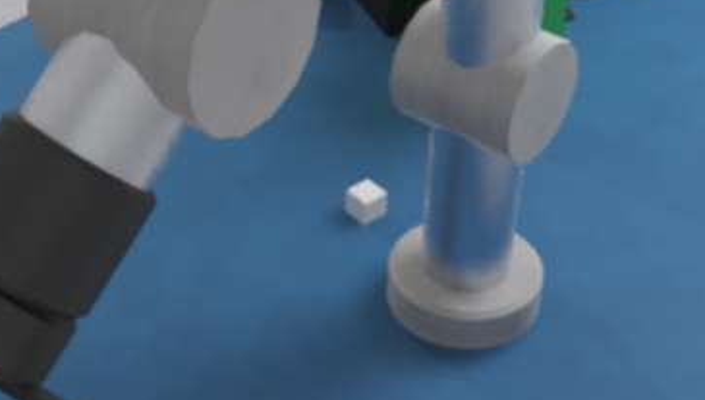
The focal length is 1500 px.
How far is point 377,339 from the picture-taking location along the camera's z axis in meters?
1.038

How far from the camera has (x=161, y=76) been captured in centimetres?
57.8

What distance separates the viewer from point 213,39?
0.573m

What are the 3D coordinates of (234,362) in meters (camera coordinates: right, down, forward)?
(-0.080, 0.109, 1.016)

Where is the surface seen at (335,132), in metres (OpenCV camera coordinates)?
(-0.014, -0.055, 1.226)

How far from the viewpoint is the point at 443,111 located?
0.933 m

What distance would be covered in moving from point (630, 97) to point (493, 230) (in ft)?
1.095

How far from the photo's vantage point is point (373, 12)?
135.6 centimetres

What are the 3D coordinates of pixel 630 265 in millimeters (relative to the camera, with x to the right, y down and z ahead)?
(204, 48, 1106)

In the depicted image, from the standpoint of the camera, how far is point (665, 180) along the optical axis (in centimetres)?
118.8

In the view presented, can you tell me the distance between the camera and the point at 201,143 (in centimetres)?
120.9

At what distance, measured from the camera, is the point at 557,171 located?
1194 millimetres

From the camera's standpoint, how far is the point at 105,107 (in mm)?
588
